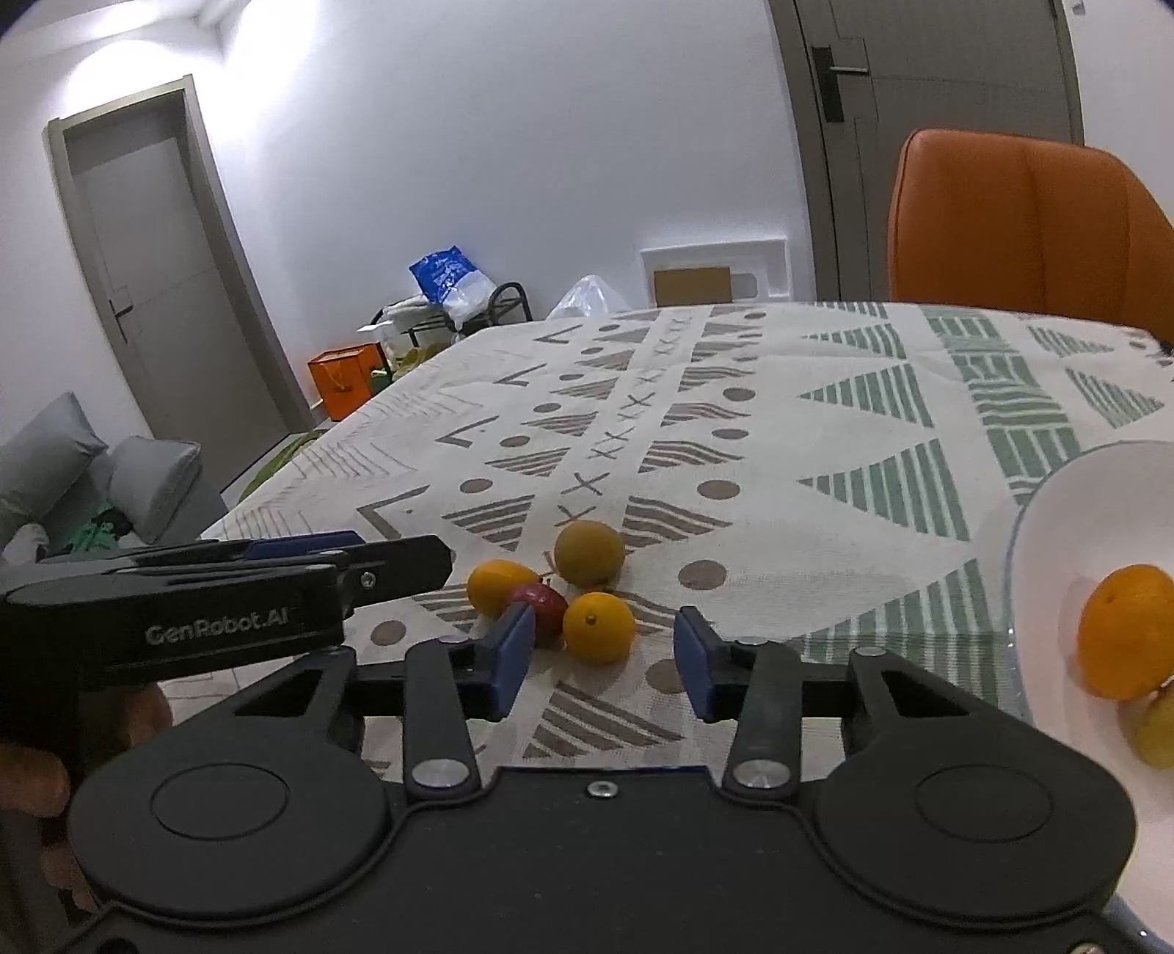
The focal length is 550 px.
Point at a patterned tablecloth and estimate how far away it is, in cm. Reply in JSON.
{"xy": [808, 470], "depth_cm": 24.0}
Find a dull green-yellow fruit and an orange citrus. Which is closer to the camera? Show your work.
Dull green-yellow fruit: pixel (589, 552), depth ~ 21.2 cm
Orange citrus: pixel (599, 628), depth ~ 17.8 cm
Depths: 17.8 < 21.2
Answer: orange citrus
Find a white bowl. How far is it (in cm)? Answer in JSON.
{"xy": [1057, 529], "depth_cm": 13.7}
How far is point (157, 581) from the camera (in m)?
0.09
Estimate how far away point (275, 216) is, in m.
2.02
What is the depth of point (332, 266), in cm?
209.5
